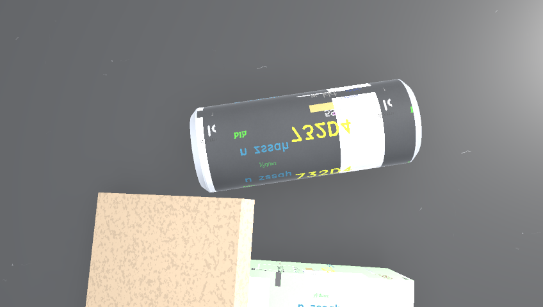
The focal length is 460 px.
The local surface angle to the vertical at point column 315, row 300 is 90 degrees.
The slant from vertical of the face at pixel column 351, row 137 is 70 degrees.
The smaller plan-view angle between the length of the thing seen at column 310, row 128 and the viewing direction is 80 degrees.
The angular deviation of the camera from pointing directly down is 7 degrees.
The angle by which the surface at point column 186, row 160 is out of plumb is 90 degrees.
